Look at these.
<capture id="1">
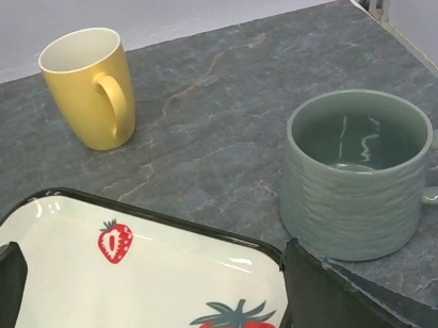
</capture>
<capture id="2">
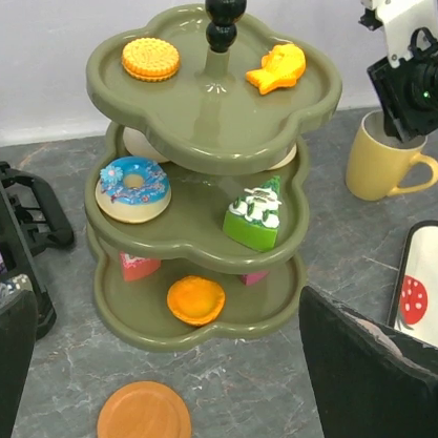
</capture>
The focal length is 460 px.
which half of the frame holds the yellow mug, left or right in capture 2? right
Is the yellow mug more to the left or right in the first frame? left
